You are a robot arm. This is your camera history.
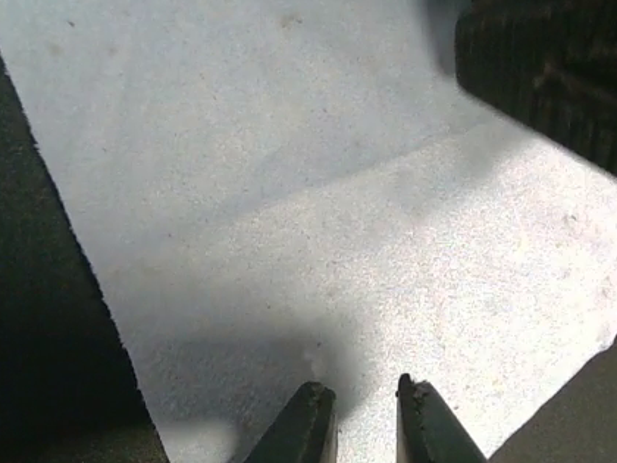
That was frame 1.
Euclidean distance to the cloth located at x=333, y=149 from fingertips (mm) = 44
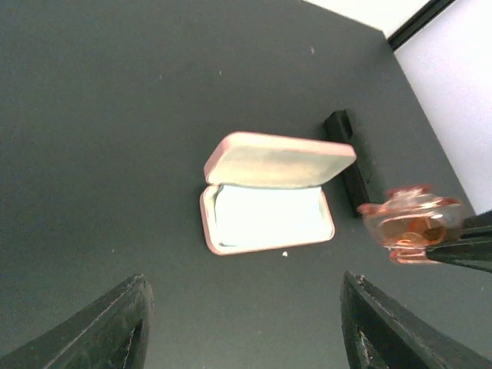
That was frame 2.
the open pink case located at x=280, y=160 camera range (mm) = 309
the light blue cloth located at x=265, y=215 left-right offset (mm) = right by 17
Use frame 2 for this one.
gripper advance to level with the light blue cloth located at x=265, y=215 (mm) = 219
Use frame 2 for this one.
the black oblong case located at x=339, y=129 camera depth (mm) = 441
